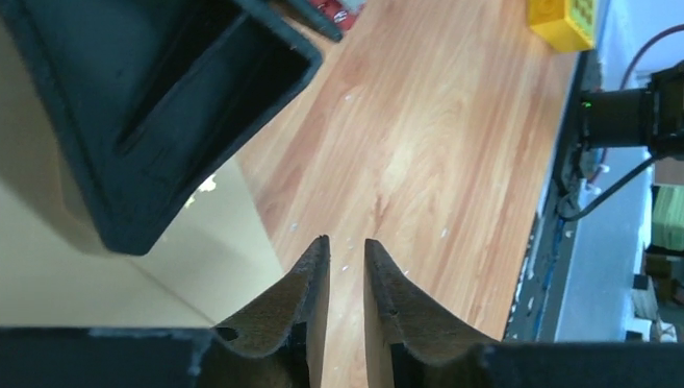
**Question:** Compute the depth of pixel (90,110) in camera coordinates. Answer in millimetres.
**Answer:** Pixel (90,110) sits about 99 millimetres away.

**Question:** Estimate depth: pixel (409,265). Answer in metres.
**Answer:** Somewhere near 0.263 metres.

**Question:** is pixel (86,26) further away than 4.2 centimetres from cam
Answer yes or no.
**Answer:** Yes

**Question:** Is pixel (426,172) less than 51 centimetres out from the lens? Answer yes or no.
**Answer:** Yes

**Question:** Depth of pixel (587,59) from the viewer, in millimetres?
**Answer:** The camera is 516 millimetres from pixel (587,59).

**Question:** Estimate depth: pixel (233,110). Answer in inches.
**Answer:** Looks like 4.7 inches.

